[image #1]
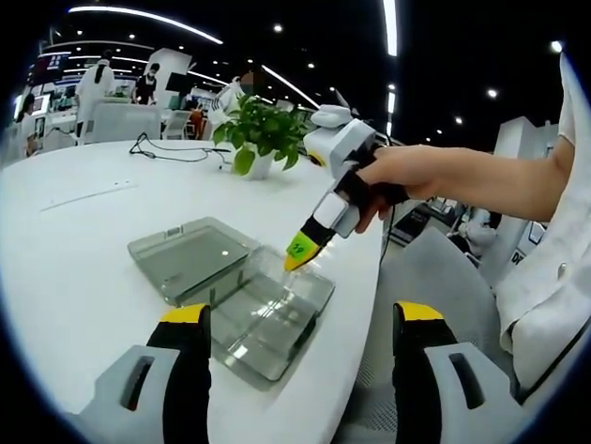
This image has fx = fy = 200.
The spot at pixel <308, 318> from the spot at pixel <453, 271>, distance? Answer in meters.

Roughly 0.242 meters.

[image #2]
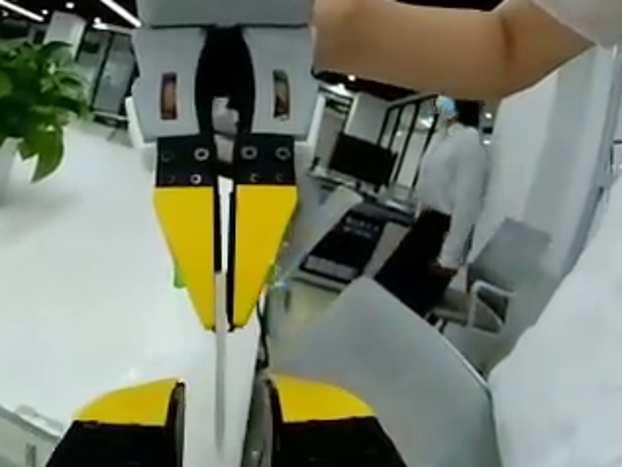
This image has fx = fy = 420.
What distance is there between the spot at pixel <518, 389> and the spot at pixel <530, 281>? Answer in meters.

It comes to 2.018 meters.

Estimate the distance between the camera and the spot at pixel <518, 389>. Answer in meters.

Roughly 0.179 meters from the viewpoint.

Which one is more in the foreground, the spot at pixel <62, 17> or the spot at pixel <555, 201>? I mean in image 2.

The closer one is the spot at pixel <555, 201>.

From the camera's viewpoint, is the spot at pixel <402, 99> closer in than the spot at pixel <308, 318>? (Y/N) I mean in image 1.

N

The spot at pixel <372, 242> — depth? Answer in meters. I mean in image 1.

0.561 meters or so.

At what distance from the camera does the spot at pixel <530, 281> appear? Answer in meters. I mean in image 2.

It's 1.903 meters away.

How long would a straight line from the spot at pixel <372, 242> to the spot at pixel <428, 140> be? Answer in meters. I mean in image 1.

Best guess: 5.733 meters.

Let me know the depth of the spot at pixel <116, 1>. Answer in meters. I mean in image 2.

The camera is 4.214 meters from the spot at pixel <116, 1>.

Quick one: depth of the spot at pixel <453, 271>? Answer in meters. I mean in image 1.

I'd say 0.236 meters.

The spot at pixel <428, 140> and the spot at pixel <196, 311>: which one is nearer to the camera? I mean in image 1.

The closer one is the spot at pixel <196, 311>.

